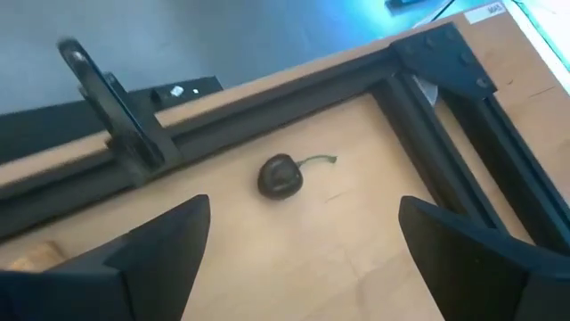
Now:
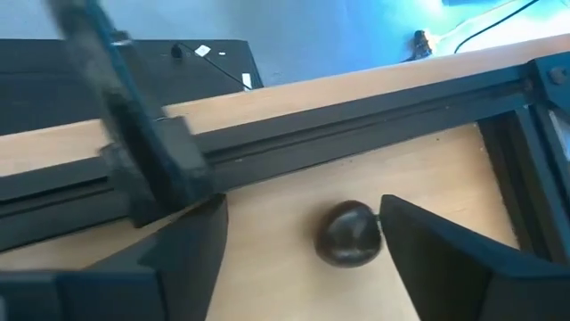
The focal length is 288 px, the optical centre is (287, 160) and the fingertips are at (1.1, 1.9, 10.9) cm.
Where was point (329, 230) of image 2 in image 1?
[264, 174]
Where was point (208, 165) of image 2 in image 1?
[177, 145]
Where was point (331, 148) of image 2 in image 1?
[259, 122]
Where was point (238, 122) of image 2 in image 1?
[191, 116]
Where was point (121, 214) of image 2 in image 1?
[127, 183]
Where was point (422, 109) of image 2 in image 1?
[320, 88]
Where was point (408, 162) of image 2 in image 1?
[325, 126]
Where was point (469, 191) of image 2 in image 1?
[372, 139]
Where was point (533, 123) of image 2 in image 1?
[401, 85]
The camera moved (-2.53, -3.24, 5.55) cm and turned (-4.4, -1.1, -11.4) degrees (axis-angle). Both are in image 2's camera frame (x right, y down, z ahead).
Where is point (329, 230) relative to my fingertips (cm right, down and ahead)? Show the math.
Same point in image 1: (264, 174)
Lens distortion: small
Corrected for the turn = (264, 174) rotated by (4.4, 1.1, 11.4) degrees = (269, 148)
Shift in y = 148 − 230 = -82 px
Pixels from centre = 148 − 160 = -12 px
Depth = (focal length × move down − pixels from centre × move ahead) / shift = (288 × (-3.24) − (-12) × 5.55) / (-82) = (-933.12 − (-66.6)) / (-82) = -866.52 / (-82) = 10.6 cm
Right of the camera = (x − centre x) × depth / focal length = (329 − 287) × 10.6 / 288 = 1.5 cm
Down from the camera = (y − centre y) × depth / focal length = (230 − 160) × 10.6 / 288 = 2.6 cm
Offset = (right, down, depth) − fingertips = (1.5, 2.6, 10.6) − (1.1, 1.9, 10.9) = (0.4, 0.7, -0.3) cm
Between the fingers? yes
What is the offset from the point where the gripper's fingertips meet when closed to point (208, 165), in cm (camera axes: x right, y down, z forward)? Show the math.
Same point in image 1: (177, 145)
Lens distortion: small
Corrected for the turn = (177, 145) rotated by (4.4, 1.1, 11.4) degrees = (190, 102)
Shift in y = 102 − 165 = -63 px
Pixels from centre = 102 − 160 = -58 px
Depth = (focal length × move down − pixels from centre × move ahead) / shift = (288 × (-3.24) − (-58) × 5.55) / (-63) = (-933.12 − (-321.9)) / (-63) = -611.22 / (-63) = 9.7 cm
Right of the camera = (x − centre x) × depth / focal length = (208 − 287) × 9.7 / 288 = -2.7 cm
Down from the camera = (y − centre y) × depth / focal length = (165 − 160) × 9.7 / 288 = 0.2 cm
Offset = (right, down, depth) − fingertips = (-2.7, 0.2, 9.7) − (1.1, 1.9, 10.9) = (-3.8, -1.7, -1.2) cm
Between the fingers? no
